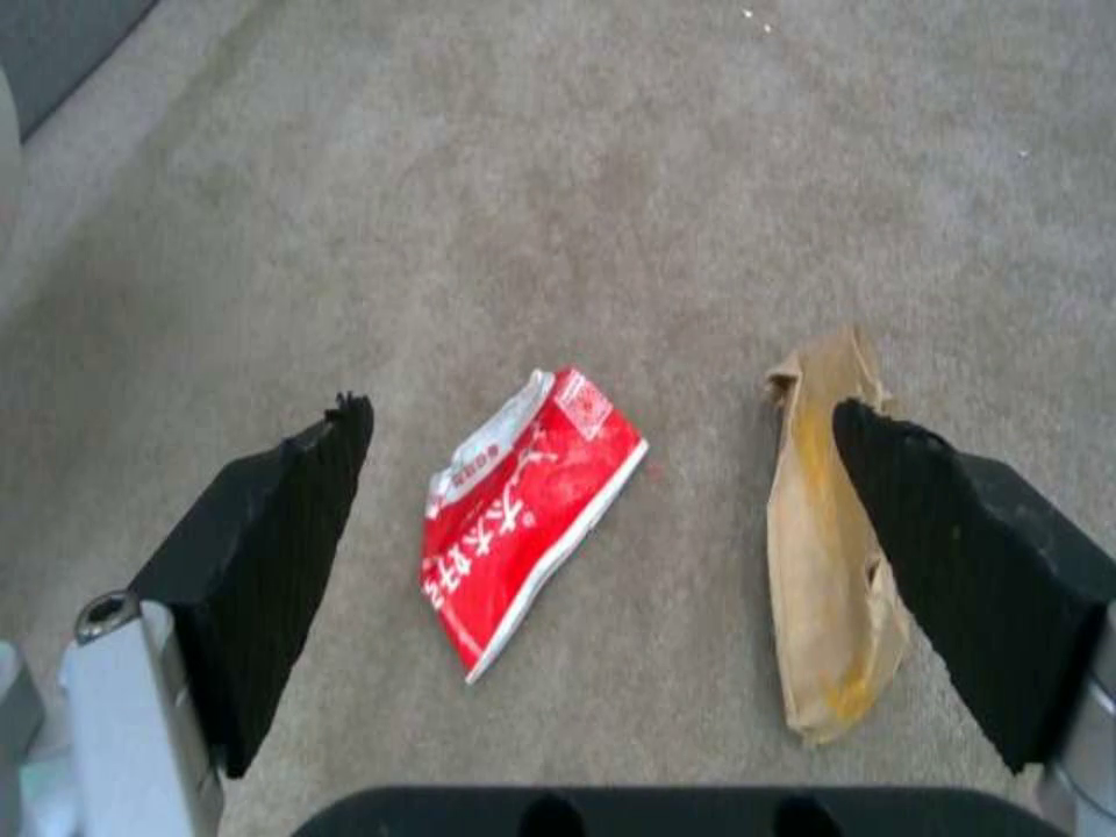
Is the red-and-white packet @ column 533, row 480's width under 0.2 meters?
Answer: Yes.
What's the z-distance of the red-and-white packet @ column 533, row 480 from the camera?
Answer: About 366 millimeters.
